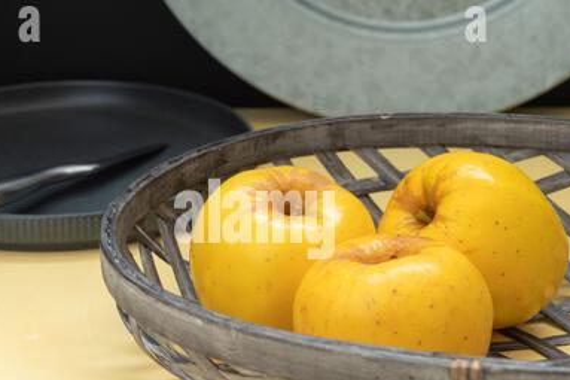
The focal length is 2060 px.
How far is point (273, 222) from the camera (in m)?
0.87
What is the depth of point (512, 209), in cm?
88.7
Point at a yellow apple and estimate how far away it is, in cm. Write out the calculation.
Location: (398, 297)
Edges: (298, 288), (491, 306)
Span in pixels = √((491 − 298)² + (306 − 288)²) = 194 px
True span ≈ 7.7 cm
Depth = focal length × true span / span in pixels = 2060 × 7.7 / 194 = 81.8 cm
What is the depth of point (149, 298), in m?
0.81
